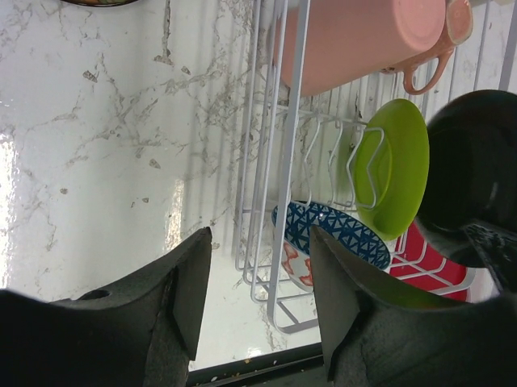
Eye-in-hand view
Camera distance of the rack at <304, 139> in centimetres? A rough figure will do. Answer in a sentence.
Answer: The distance from the camera to the rack is 37 cm.
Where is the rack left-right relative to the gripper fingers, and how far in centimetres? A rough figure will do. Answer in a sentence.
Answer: For the fingers to line up with the rack, the hand should shift 5 cm right.
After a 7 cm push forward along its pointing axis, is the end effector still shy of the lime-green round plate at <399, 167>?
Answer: yes
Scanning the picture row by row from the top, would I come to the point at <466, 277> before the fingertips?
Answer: No.
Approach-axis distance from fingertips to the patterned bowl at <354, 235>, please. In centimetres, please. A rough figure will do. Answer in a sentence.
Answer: Ignoring sideways offset, the patterned bowl at <354, 235> is ahead of the fingertips along the tool axis by 10 cm.
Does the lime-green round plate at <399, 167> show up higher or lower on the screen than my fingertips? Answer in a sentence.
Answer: In the image, the lime-green round plate at <399, 167> appears higher than the fingertips.
